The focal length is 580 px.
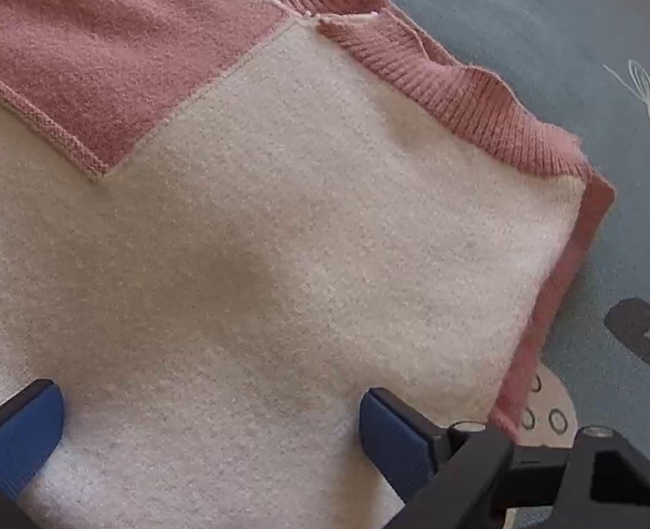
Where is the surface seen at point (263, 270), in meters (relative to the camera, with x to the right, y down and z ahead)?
(-0.018, 0.002, 0.174)

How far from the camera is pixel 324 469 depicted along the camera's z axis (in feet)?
0.51

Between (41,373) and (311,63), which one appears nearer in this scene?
(41,373)

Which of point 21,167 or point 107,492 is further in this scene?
point 21,167

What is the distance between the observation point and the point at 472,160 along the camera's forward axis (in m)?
0.23

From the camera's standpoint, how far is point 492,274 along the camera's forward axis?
0.20m

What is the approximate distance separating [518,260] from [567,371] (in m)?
0.05

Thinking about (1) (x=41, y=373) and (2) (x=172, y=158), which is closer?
(1) (x=41, y=373)

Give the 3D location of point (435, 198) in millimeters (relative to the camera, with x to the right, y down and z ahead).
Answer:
(42, -24, 215)

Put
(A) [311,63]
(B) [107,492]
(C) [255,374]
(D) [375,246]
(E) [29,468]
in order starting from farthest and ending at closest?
(A) [311,63]
(D) [375,246]
(C) [255,374]
(B) [107,492]
(E) [29,468]

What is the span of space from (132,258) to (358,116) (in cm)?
10.7

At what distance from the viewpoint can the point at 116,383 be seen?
0.480ft

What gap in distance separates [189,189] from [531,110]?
209 mm

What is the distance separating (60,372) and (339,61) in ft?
0.54

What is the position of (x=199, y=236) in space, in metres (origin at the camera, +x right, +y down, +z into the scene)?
(-0.037, -0.008, 0.171)

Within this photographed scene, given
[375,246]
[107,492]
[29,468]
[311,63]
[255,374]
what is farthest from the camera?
[311,63]

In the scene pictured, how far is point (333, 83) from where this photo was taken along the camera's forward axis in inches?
8.84

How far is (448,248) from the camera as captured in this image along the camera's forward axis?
8.02 inches

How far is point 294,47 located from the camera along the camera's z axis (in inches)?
8.94

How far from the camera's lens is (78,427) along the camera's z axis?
0.453 ft

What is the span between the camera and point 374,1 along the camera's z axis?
272 millimetres

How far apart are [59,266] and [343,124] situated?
11.6cm

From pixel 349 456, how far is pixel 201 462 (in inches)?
1.62
